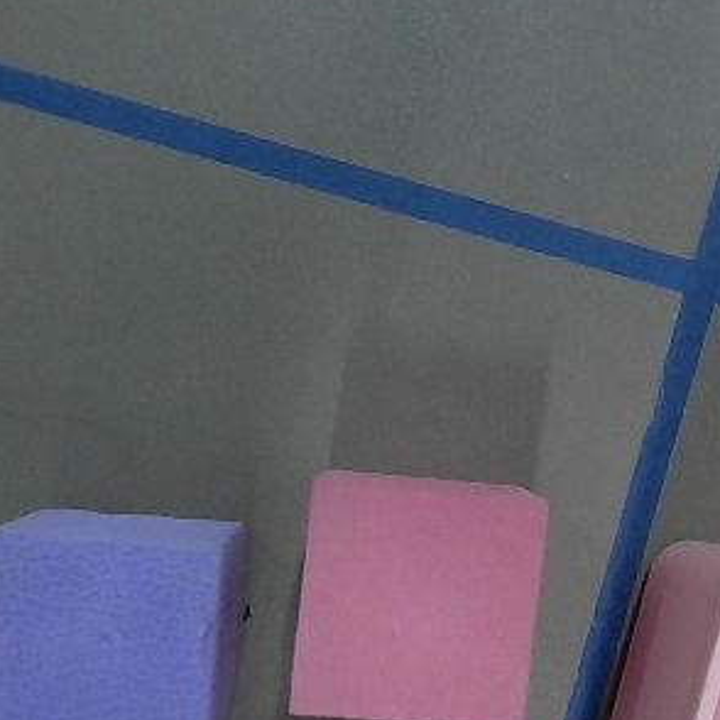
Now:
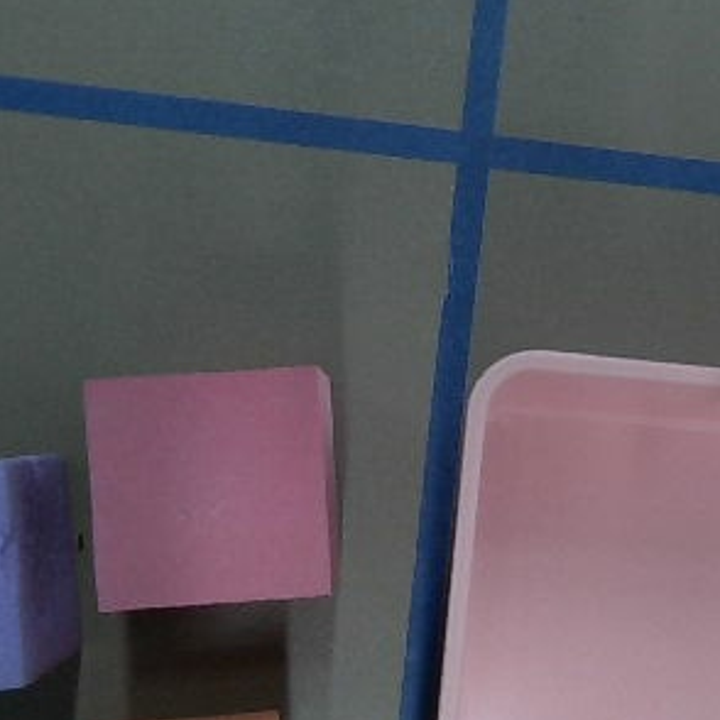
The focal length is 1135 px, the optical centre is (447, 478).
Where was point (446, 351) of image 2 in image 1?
[642, 478]
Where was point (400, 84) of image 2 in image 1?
[641, 204]
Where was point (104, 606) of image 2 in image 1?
[295, 708]
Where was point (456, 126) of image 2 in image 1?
[690, 254]
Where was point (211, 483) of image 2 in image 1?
[423, 602]
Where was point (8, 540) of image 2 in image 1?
[209, 626]
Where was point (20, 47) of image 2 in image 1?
[269, 108]
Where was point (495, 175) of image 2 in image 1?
out of view
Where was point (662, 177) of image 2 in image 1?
out of view
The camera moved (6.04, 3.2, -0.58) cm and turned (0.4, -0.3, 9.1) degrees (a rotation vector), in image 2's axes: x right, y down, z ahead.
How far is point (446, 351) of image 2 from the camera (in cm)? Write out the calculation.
Match in image 1: (642, 478)
Lens distortion: small
With the camera's turn undone = (642, 478) rotated by (-0.4, 0.3, -9.1) degrees = (646, 455)
Parallax in x = 646 - 446 = 200 px
Pixels from centre = 646 - 447 = 199 px
Depth = (focal length × move right - pixels from centre × move ahead) / parallax = (1135 × 6.04 - 199 × (-0.58)) / 200 = (6855.4 - (-115.42)) / 200 = 6970.82 / 200 = 34.9 cm
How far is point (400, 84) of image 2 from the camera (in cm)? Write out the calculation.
Match in image 1: (641, 204)
Lens distortion: small
With the camera's turn undone = (641, 204) rotated by (-0.4, 0.3, -9.1) degrees = (602, 184)
Parallax in x = 602 - 400 = 202 px
Pixels from centre = 602 - 447 = 155 px
Depth = (focal length × move right - pixels from centre × move ahead) / parallax = (1135 × 6.04 - 155 × (-0.58)) / 202 = (6855.4 - (-89.9)) / 202 = 6945.3 / 202 = 34.4 cm
